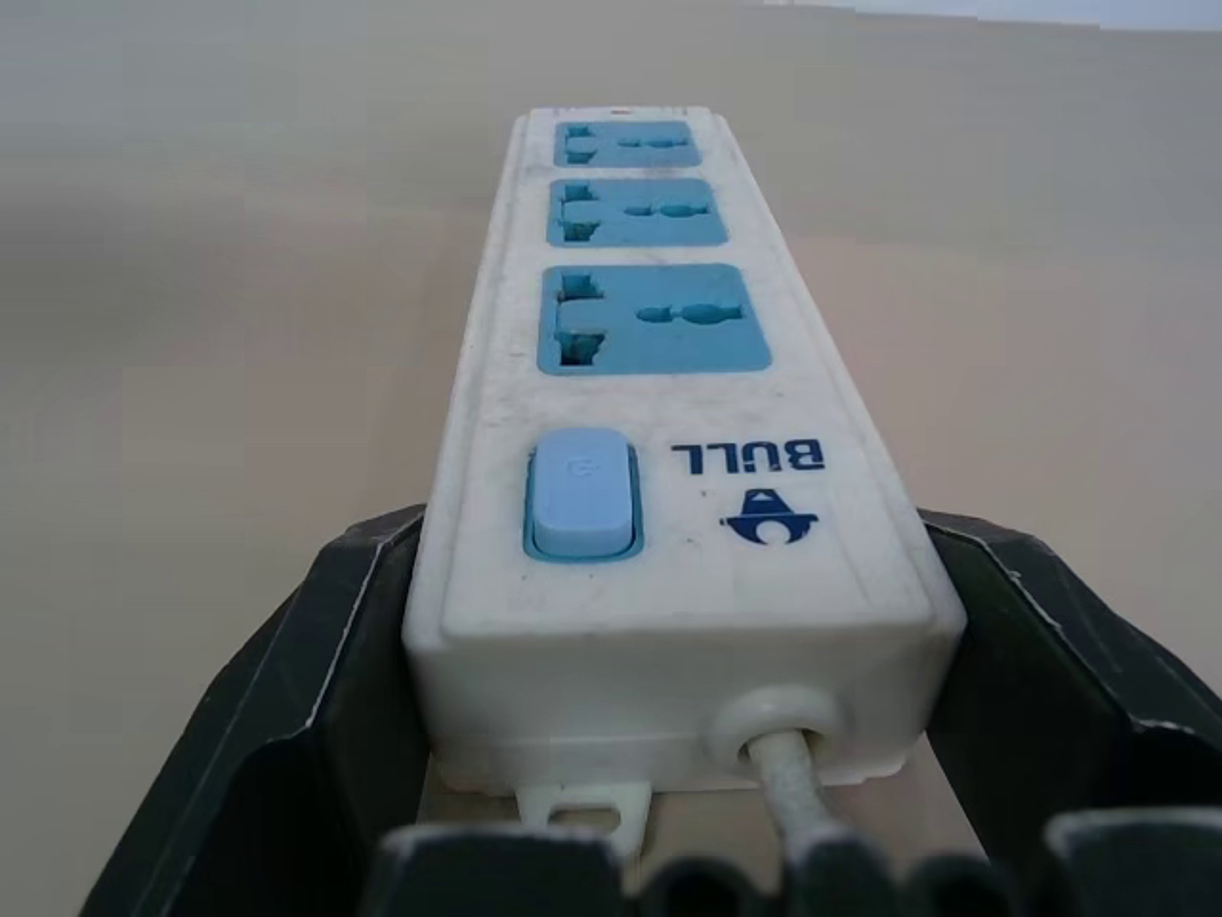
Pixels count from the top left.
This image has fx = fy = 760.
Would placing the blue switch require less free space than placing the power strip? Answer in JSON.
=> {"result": "yes"}
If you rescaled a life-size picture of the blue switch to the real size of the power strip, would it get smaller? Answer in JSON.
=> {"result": "no"}
